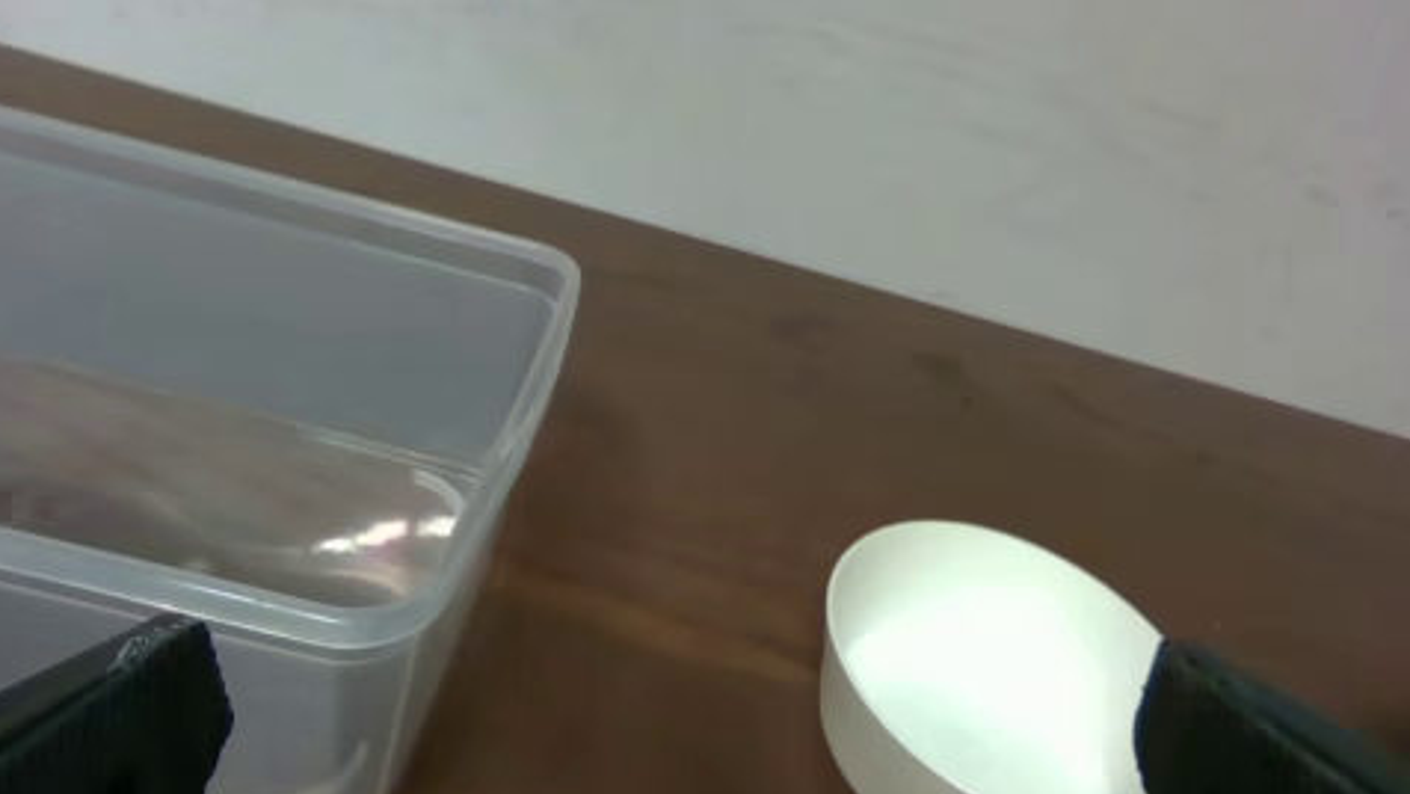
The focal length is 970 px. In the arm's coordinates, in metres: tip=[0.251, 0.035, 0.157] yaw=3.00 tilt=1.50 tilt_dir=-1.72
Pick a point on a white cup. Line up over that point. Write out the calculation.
White cup: at (987, 647)
Spot straight below the gripper: below the image
Offset right in the image ≈ 0.145 m
Offset up in the image ≈ 0.189 m
Image right, in the arm's axes = (cos(yaw), sin(yaw)) = (cos(3.00), sin(3.00)) = (-0.990, 0.141)
Image up, in the arm's axes = (-sin(yaw), cos(yaw)) = (-0.141, -0.990)
Move = offset right * image right + offset up * image up = 0.145 * (-0.990, 0.141) + 0.189 * (-0.141, -0.990) = (-0.170, -0.167) m
Goal = tip + move = (0.251, 0.035) + (-0.170, -0.167) = (0.081, -0.132) m
Distance to move = sqrt((-0.170)^2 + (-0.167)^2) = 0.238 m
Lined up to begin with (within 0.02 m)? 0.238 >= 0.02, so no
